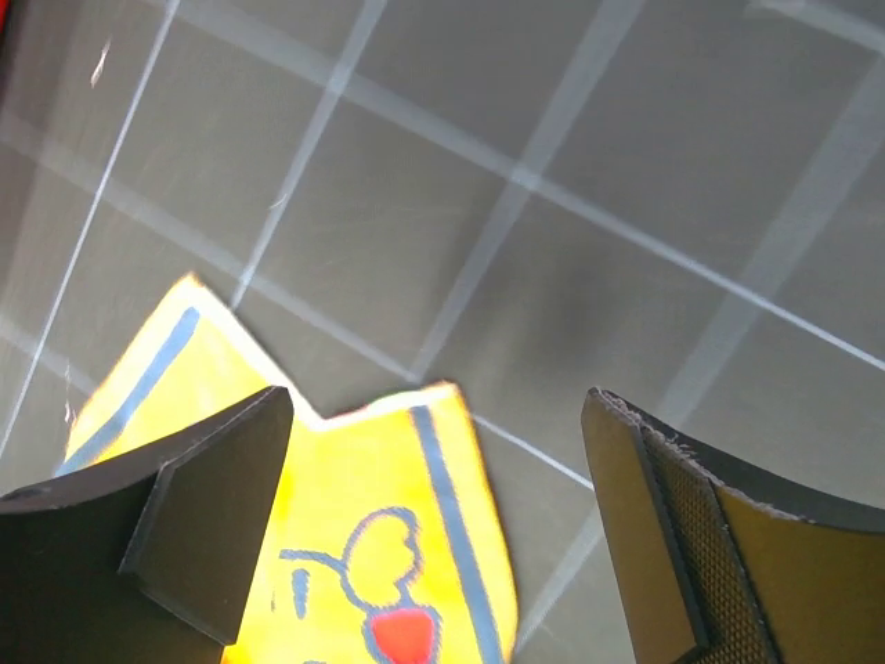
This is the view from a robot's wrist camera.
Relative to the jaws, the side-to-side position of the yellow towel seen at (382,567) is 28 mm left.
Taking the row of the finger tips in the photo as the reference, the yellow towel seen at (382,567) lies below it.
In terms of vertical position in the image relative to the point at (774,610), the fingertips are further up.
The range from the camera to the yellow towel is 269 mm.
